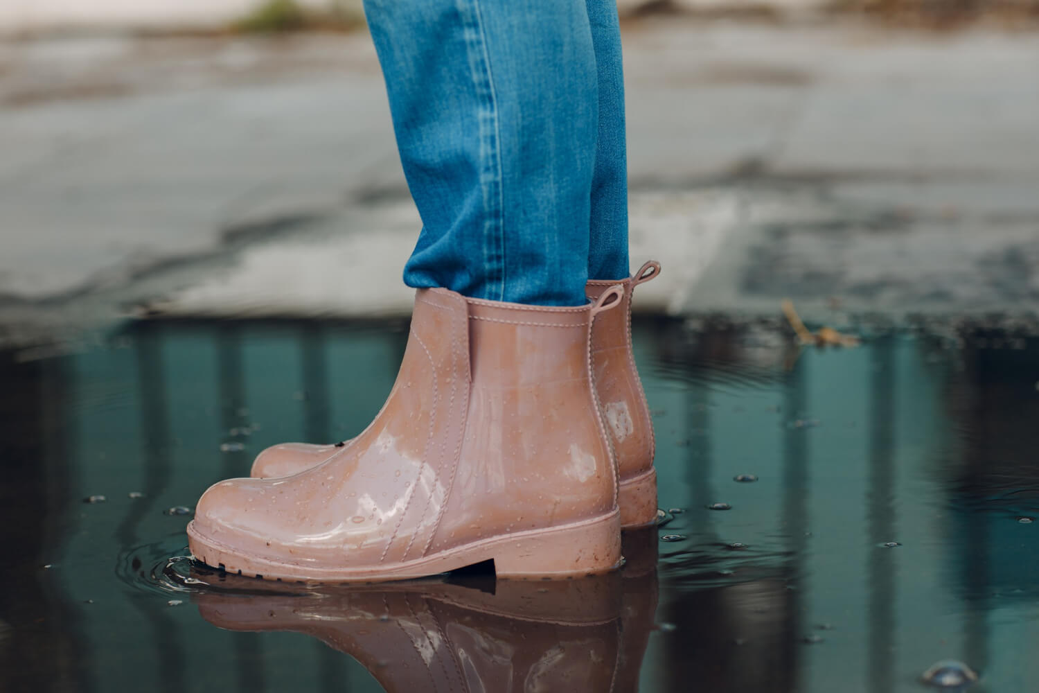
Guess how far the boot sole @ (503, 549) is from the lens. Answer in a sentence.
The z-distance from the camera to the boot sole @ (503, 549) is 46.4 inches.
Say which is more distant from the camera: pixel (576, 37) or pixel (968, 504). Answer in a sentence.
Out of pixel (576, 37) and pixel (968, 504), the one further from the camera is pixel (968, 504).
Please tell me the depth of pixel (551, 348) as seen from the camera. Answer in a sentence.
Pixel (551, 348) sits 45.8 inches from the camera.
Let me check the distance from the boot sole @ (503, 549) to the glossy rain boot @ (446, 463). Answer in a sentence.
The segment joining the boot sole @ (503, 549) and the glossy rain boot @ (446, 463) has a length of 2.6 inches.
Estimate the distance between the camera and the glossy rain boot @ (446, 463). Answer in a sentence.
The glossy rain boot @ (446, 463) has a depth from the camera of 46.1 inches.
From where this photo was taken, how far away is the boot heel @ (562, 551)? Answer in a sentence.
The picture puts the boot heel @ (562, 551) at a depth of 46.3 inches.
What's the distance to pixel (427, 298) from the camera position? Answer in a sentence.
The camera is separated from pixel (427, 298) by 46.2 inches.
